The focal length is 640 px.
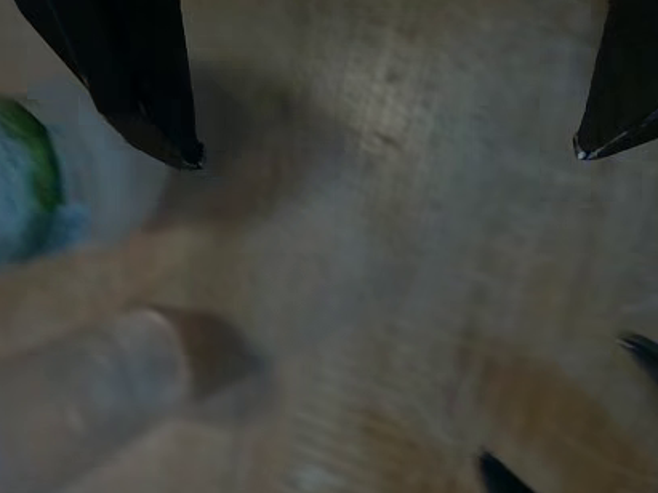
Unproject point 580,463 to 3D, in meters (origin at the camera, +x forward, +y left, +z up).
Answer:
(0.214, -0.086, -0.074)

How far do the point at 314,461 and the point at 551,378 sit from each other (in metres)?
0.110

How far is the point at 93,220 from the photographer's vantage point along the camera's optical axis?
0.214 m

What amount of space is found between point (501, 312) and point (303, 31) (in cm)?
11.9

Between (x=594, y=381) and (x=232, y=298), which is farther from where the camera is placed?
(x=232, y=298)

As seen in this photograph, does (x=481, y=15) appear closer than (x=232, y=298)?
Yes

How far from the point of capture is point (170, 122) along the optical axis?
0.092 meters

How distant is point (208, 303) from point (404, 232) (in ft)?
0.322

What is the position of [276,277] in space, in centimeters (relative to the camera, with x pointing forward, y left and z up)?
(25.3, 2.1, -1.2)

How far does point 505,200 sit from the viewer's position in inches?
7.96

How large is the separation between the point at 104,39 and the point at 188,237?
20.0 centimetres

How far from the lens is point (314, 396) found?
25.9 centimetres

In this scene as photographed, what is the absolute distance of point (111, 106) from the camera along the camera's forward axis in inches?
3.20

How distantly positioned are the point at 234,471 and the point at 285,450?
34 millimetres

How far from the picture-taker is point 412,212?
218mm

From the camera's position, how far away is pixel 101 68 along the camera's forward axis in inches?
2.97

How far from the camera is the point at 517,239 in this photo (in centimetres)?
20.3

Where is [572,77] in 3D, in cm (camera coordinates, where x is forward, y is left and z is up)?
(18.3, -7.2, 5.0)

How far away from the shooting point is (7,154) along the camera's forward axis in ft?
0.633

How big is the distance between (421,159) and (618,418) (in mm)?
107

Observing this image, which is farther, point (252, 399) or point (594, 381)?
point (252, 399)
